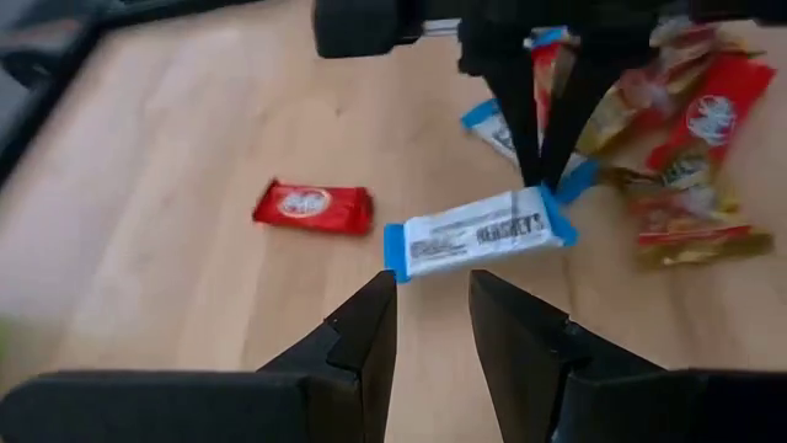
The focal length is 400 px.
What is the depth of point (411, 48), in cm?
34.1
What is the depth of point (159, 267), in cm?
28.6
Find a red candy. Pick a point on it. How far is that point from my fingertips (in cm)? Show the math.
Where the fingertips would meet: at (433, 294), depth ~ 11.0 cm
Red candy: at (332, 209), depth ~ 25.9 cm
Forward = object depth - fingertip depth = 25.9 - 11.0 = 14.9 cm
Right of the fingertips ~ -5.1 cm
Down from the fingertips ~ -2.9 cm
Total distance = sqrt(forward**2 + right**2 + down**2) = sqrt(14.9**2 + (-5.1)**2 + (-2.9)**2) = 16.0 cm
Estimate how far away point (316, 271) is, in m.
0.254
